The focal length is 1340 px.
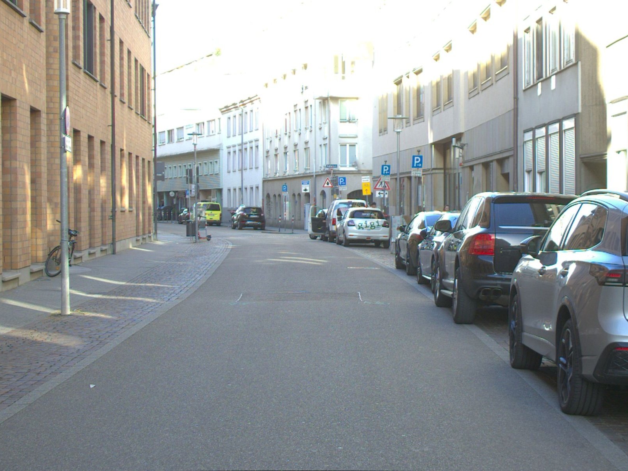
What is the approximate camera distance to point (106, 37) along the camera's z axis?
38.7 m

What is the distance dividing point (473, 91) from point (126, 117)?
11529 mm

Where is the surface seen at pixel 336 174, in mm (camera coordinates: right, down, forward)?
(1140, -3101, 68234)

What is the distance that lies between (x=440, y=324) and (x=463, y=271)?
222 centimetres

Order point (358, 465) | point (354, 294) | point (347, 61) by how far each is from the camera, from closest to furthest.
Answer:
1. point (358, 465)
2. point (354, 294)
3. point (347, 61)

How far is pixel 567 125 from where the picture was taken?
93.1 ft

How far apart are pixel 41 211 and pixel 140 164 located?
2223cm

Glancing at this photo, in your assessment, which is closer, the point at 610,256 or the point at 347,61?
the point at 610,256

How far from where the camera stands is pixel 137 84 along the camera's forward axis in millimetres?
47454

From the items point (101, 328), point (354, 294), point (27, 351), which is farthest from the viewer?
point (354, 294)

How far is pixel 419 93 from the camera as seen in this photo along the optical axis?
192 feet

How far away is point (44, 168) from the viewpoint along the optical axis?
2784 cm

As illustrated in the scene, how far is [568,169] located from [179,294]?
1008 cm

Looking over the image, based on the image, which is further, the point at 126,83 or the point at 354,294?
the point at 126,83

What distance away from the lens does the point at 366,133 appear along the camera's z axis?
79.8 metres

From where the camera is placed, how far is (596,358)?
932 centimetres

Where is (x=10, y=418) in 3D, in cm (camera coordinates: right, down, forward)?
(-217, 130, 960)

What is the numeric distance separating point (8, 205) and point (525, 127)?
15.5 metres

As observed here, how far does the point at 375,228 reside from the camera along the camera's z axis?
163ft

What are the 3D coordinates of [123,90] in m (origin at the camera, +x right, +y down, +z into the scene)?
(-6.04, -4.57, 42.55)

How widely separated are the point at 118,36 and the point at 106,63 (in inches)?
109

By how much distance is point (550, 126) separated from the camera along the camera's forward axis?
3045 centimetres

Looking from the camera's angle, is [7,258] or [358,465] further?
[7,258]
